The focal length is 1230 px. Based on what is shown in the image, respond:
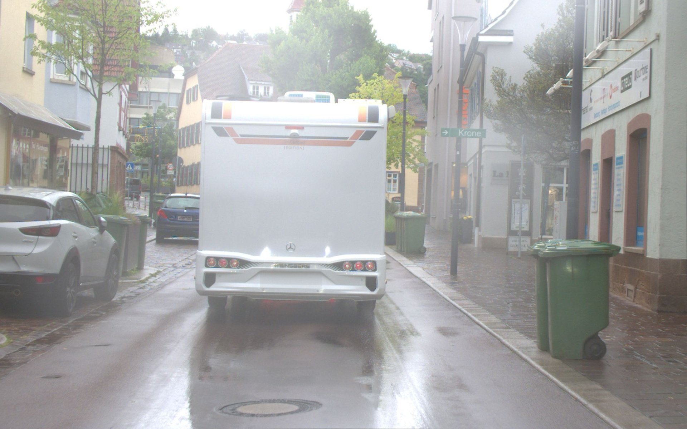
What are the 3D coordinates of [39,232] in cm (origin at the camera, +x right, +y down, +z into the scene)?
(-353, 25, 1433)

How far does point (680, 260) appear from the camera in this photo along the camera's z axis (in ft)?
53.6

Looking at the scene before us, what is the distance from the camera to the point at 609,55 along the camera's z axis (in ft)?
71.7

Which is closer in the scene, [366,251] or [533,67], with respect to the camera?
[366,251]

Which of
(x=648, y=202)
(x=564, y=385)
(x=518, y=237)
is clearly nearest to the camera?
(x=564, y=385)

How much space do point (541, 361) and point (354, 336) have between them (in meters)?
3.19

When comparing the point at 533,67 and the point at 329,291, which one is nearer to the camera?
the point at 329,291

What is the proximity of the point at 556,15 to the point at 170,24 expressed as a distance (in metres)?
17.0

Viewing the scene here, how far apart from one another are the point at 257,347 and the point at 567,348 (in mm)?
4754

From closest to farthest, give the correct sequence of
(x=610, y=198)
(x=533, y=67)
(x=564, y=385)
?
1. (x=564, y=385)
2. (x=610, y=198)
3. (x=533, y=67)

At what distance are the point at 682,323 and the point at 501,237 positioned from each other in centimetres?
2045

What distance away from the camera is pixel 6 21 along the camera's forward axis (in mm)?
28865

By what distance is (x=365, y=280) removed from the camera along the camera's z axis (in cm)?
1414

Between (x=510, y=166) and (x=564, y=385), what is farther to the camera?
(x=510, y=166)

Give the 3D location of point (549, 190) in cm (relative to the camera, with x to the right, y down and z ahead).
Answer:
(622, -59, 3666)

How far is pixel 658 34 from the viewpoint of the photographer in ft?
58.0

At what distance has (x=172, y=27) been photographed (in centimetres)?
2262

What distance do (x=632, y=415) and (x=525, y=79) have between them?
28.7 m

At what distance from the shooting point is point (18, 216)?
14.4 m

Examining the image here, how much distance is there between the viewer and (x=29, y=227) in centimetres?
1430

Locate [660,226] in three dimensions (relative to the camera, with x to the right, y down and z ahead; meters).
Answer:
(4.45, 0.22, 17.08)

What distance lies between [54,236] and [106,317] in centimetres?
150

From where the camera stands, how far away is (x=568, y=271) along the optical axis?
11.2m
